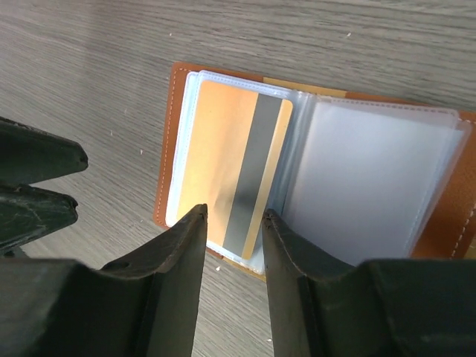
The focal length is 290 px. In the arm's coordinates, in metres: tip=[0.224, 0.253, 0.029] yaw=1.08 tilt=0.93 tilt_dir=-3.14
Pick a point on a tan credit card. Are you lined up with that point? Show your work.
Tan credit card: pixel (240, 124)
Where the gripper would land if lowered vertically: (239, 211)
Offset right in the picture ≈ 0.002 m
Offset up in the picture ≈ 0.045 m
Picture right, in the arm's axes = (cos(yaw), sin(yaw)) = (cos(1.08), sin(1.08)) = (0.471, 0.882)
Picture up, in the arm's axes = (-sin(yaw), cos(yaw)) = (-0.882, 0.471)
Move = offset right × picture right + offset up × picture up = 0.002 × (0.471, 0.882) + 0.045 × (-0.882, 0.471) = (-0.039, 0.023) m
Goal = tip + move = (0.224, 0.253) + (-0.039, 0.023) = (0.185, 0.276) m
Distance to move = √((-0.039)² + 0.023²) = 0.045 m
Lined up (within 0.02 m)? 0.045 ≥ 0.02, so no
